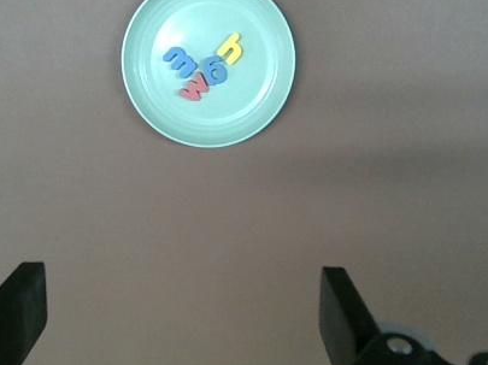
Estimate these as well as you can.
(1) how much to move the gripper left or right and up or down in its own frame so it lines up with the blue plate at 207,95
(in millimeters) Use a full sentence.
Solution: The in-plane displacement from the gripper axis to the blue plate at 207,95 amounts to 3 millimeters to the right and 48 millimeters up.
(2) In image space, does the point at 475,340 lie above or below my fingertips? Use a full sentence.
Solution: The point at 475,340 appears below the fingertips in the photo.
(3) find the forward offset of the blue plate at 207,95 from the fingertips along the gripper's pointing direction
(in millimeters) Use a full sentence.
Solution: Moving straight along its axis, the tool tip reaches the level of the blue plate at 207,95 after 403 millimeters.
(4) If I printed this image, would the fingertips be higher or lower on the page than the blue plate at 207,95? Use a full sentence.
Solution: In the image, the fingertips appear lower than the blue plate at 207,95.
